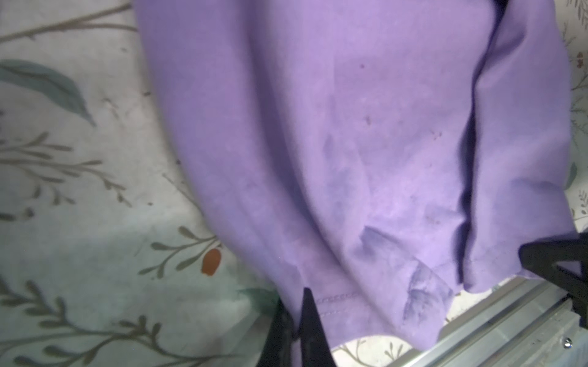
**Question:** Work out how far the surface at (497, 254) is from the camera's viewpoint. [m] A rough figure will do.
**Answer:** Looks like 0.13m.

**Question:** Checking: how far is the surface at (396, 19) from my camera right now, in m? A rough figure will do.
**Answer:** Close to 0.10m.

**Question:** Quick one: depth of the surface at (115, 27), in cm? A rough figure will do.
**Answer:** 7cm, roughly.

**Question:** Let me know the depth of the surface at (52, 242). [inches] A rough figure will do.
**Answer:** 3in, roughly.

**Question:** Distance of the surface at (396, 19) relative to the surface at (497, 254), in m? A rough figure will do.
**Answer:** Straight line: 0.14m.

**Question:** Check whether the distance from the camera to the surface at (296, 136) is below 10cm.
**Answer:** Yes.

